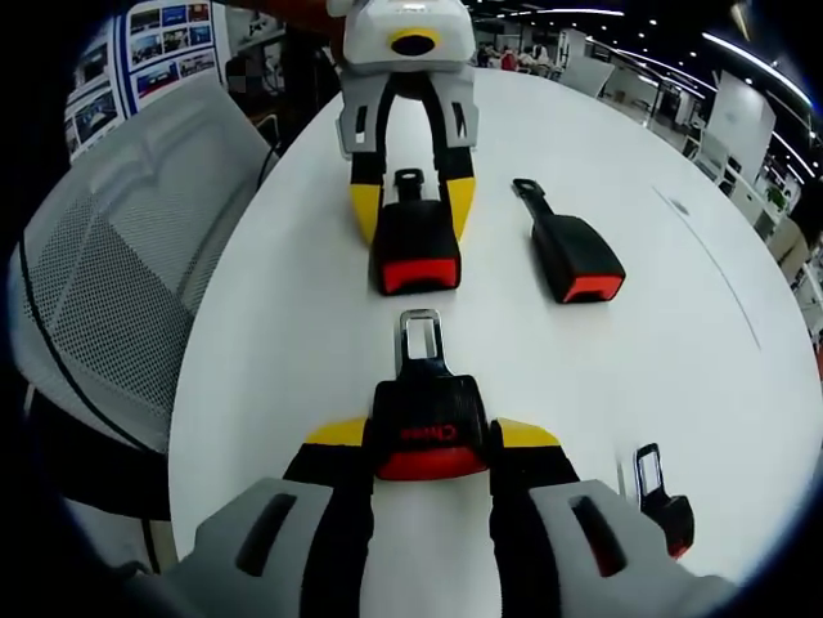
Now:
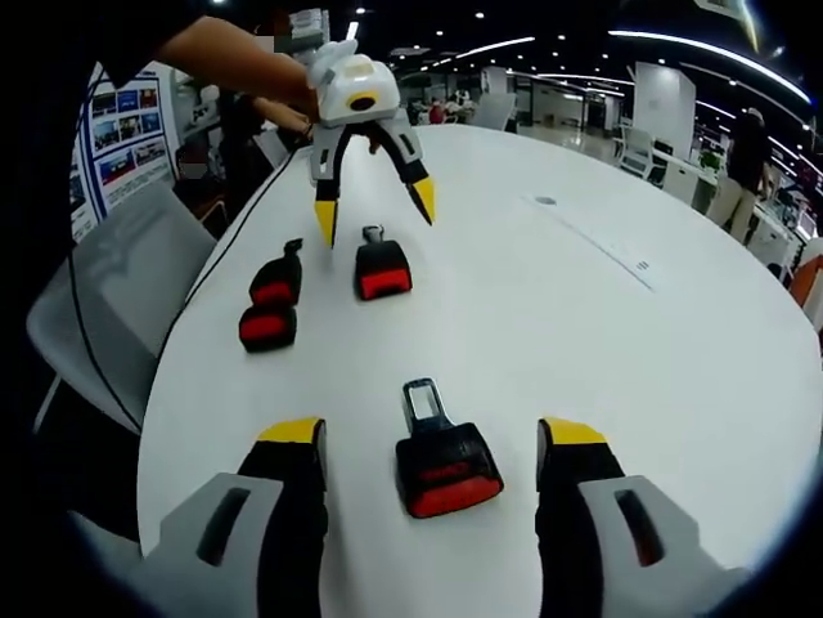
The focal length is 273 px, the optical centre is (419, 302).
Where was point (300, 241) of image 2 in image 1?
[421, 168]
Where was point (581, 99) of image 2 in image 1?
[657, 86]
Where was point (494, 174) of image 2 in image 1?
[616, 148]
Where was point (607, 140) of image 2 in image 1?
[675, 134]
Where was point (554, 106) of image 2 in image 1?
[628, 84]
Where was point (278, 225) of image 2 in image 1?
hidden
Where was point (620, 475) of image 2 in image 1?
on the gripper
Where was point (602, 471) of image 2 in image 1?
on the gripper
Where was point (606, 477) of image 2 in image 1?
on the gripper
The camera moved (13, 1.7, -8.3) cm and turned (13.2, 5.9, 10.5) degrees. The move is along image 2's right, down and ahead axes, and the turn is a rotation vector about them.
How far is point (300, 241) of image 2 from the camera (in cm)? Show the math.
Match in image 1: (421, 168)
Lens distortion: too large to triangulate
Depth by eye ≈ 36.9 cm
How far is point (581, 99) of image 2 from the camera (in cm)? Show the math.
Match in image 1: (657, 86)
Lens distortion: too large to triangulate
Depth by eye ≈ 360.9 cm
